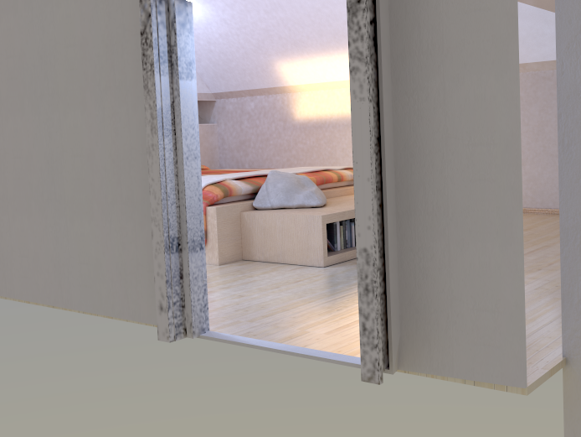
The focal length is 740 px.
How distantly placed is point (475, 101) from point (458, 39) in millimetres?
194

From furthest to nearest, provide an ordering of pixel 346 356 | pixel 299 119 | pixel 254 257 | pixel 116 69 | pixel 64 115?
1. pixel 299 119
2. pixel 254 257
3. pixel 64 115
4. pixel 116 69
5. pixel 346 356

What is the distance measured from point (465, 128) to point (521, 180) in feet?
0.75

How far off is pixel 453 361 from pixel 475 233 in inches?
16.4

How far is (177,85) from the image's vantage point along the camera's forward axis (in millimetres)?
2849

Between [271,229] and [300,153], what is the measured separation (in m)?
3.55

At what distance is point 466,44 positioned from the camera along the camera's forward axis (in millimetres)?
2174

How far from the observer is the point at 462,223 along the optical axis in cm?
225

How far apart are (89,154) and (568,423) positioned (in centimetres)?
227

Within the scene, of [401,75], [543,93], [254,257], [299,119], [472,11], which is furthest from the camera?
[299,119]

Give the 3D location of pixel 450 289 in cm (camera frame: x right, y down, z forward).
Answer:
(50, 22, 230)

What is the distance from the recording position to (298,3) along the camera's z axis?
22.7 feet

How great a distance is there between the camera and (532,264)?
4.12 meters

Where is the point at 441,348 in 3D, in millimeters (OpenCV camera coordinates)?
(477, 409, 2349)

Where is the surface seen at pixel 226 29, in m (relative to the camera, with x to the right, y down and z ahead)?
(-0.67, -1.96, 7.67)

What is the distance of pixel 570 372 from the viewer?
96.6 inches

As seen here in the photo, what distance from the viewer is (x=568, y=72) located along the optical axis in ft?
7.67

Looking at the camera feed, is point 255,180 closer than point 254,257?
No

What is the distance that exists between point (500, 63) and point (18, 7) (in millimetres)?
2513

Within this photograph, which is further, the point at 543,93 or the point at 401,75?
the point at 543,93

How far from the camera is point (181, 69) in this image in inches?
112

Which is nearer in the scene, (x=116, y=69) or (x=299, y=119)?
(x=116, y=69)

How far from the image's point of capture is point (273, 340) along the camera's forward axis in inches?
112
